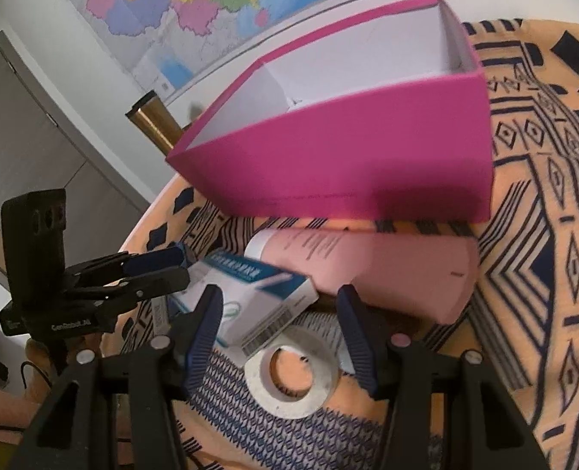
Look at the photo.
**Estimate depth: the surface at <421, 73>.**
About 27.0 cm from the camera.

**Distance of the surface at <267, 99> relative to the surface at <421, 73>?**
It's about 23.5 cm.

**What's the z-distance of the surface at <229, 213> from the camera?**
Roughly 31.2 cm.

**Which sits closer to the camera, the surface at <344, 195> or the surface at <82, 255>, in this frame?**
Pretty sure it's the surface at <344, 195>.

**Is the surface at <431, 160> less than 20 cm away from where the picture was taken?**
yes

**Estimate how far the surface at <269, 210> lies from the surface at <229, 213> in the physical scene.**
It comes to 7.3 cm.

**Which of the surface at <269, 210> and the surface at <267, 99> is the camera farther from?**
I'd go with the surface at <267, 99>.

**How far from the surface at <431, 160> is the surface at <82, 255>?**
I'd say 152.9 cm.

